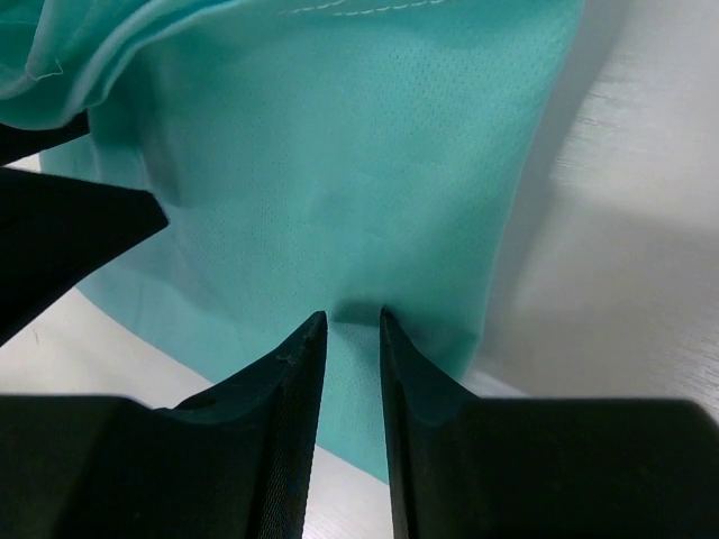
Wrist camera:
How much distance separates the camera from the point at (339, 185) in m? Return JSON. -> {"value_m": 0.137}
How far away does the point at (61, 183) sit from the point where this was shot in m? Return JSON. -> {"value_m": 0.117}
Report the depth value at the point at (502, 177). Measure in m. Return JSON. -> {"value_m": 0.113}
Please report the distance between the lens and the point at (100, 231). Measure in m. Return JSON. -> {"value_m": 0.128}
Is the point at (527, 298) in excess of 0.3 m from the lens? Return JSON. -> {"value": false}
